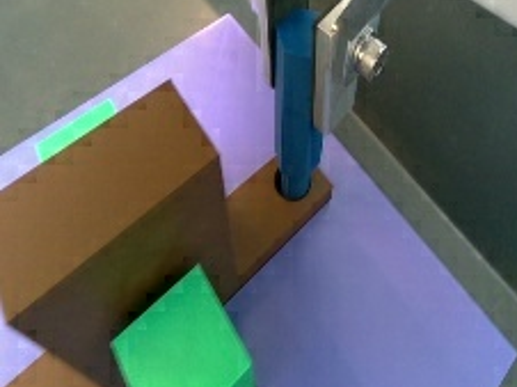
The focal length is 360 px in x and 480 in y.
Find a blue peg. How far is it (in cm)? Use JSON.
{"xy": [296, 97], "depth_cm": 14.0}
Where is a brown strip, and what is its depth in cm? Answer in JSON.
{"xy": [271, 234], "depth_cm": 17.2}
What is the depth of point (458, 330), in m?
0.163
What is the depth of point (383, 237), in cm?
18.3
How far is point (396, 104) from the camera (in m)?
0.260
